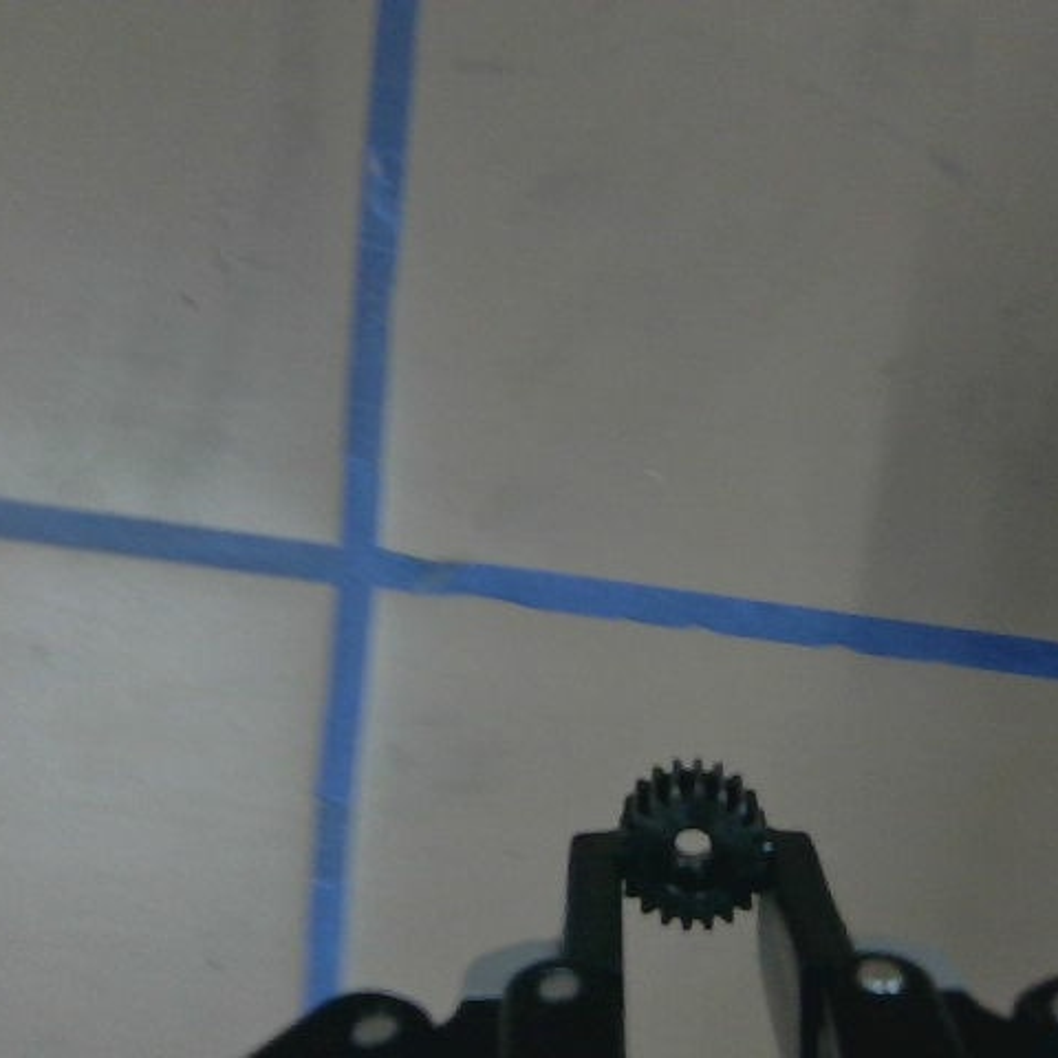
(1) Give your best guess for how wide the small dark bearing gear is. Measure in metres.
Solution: 0.022
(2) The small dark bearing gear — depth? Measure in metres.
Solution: 0.154
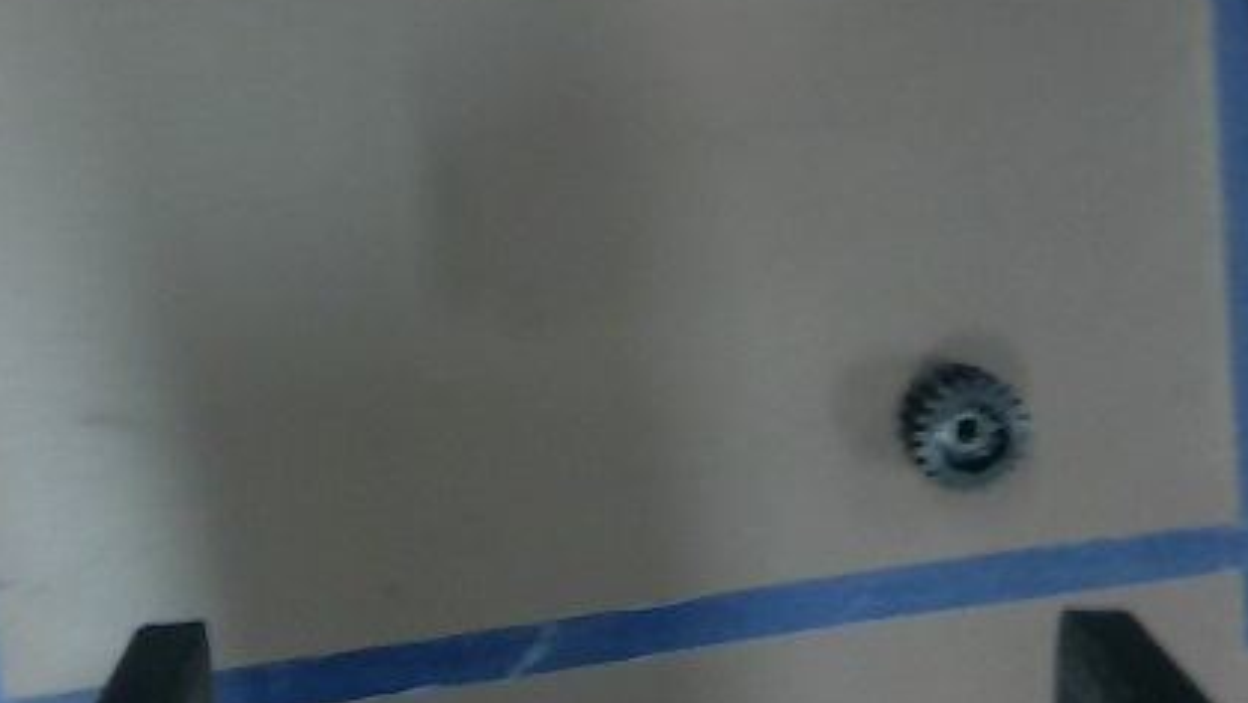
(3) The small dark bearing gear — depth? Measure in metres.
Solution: 0.254
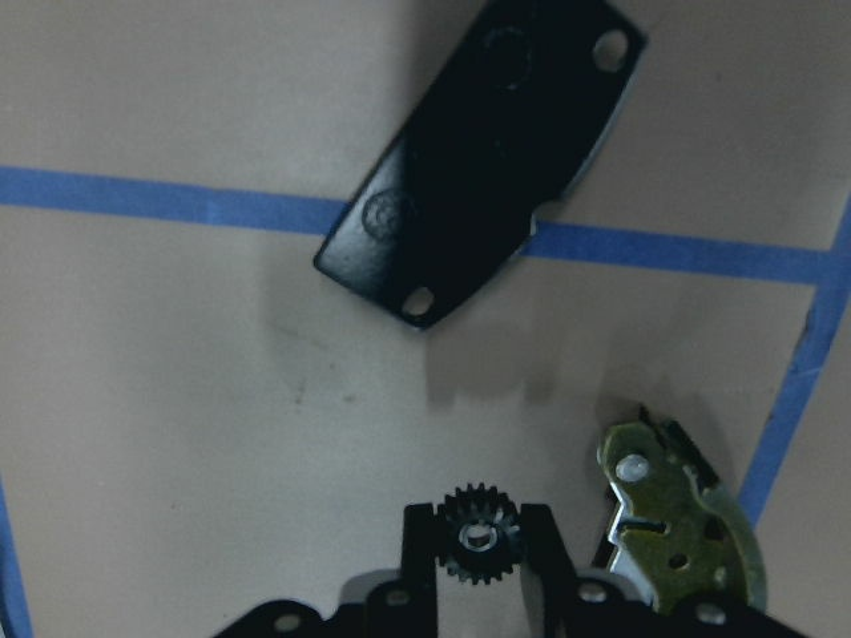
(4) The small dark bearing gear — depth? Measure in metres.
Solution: 0.140
